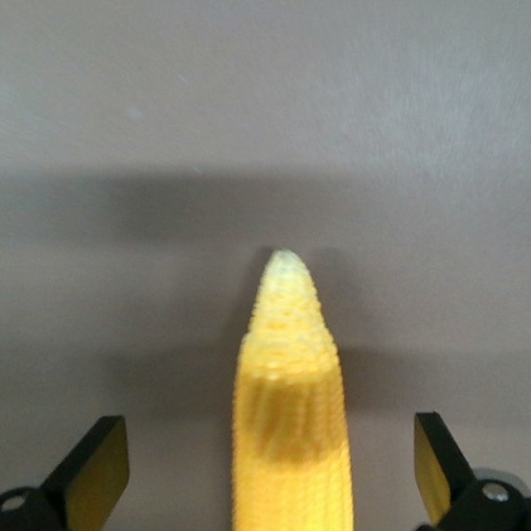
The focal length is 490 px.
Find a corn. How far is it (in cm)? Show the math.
Location: (291, 474)
Endpoints: (235, 397), (343, 397)
Apparent size = 343 - 235 = 108 px
Actual size ≈ 3.8 cm
Depth = focal length × actual size / apparent size = 490 × 3.8 / 108 = 17.2 cm
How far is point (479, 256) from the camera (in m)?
0.204
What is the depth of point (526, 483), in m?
0.222
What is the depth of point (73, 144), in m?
0.199
